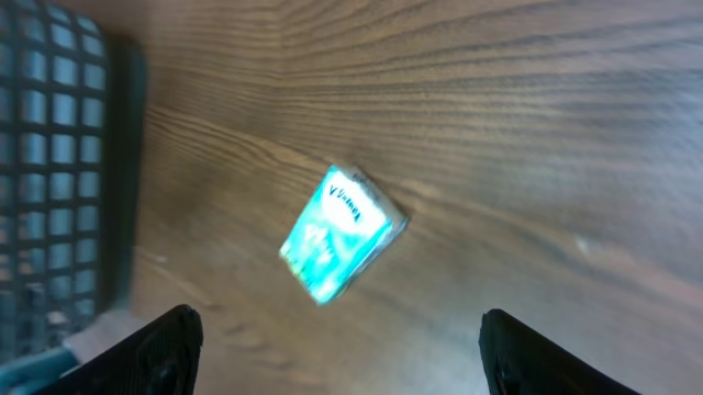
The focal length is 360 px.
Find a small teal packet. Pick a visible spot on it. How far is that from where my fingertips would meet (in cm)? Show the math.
Where the fingertips would meet: at (347, 327), depth: about 9.5 cm
Small teal packet: at (349, 223), depth: about 20.3 cm
Forward = object depth - fingertip depth = 20.3 - 9.5 = 10.8 cm
Right of the fingertips: about 0.1 cm
Down from the fingertips: about -1.9 cm
Straight-line distance = sqrt(forward^2 + right^2 + down^2) = sqrt(10.8^2 + 0.1^2 + (-1.9)^2) = 11.0 cm
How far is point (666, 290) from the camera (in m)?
0.147
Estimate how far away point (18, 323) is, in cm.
34.0
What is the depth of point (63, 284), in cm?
36.5
